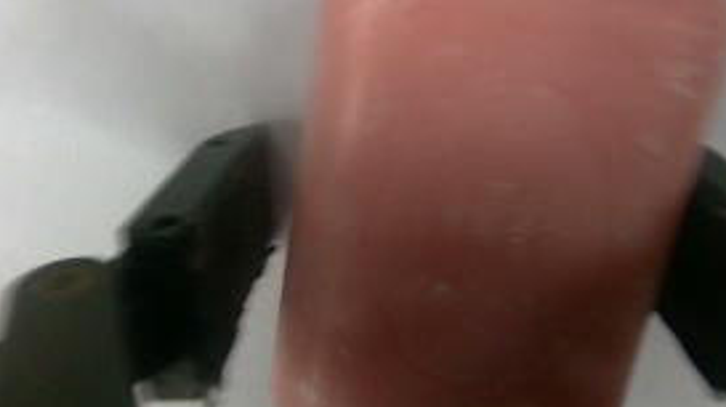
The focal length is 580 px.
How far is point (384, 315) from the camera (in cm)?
7.8
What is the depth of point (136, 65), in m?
0.100
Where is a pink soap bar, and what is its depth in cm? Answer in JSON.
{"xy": [522, 54], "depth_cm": 6.8}
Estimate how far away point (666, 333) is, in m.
0.112
